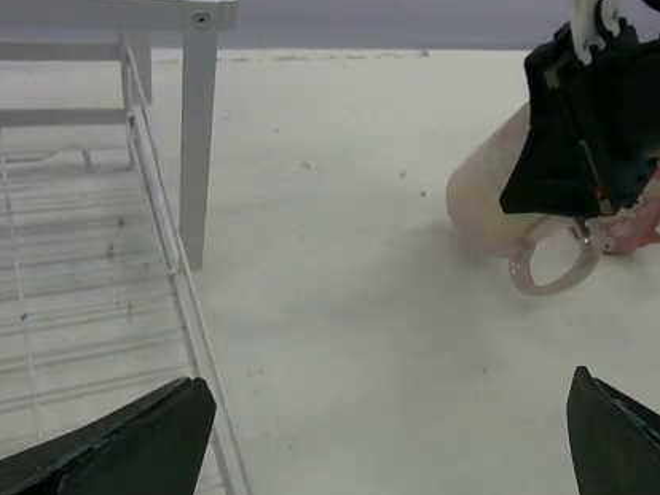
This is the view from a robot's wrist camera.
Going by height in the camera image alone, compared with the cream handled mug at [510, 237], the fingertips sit lower.
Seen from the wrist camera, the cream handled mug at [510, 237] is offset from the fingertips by 8 centimetres right.
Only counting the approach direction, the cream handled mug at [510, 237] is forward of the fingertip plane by 27 centimetres.
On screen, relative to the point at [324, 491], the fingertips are higher.
